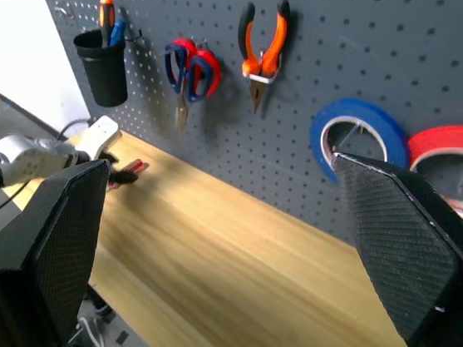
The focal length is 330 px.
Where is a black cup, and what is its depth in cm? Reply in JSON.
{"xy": [103, 64], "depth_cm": 51.9}
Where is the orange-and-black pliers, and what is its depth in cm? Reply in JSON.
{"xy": [266, 67], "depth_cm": 38.1}
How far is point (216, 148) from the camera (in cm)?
59.1
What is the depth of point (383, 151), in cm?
36.2
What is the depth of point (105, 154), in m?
0.573
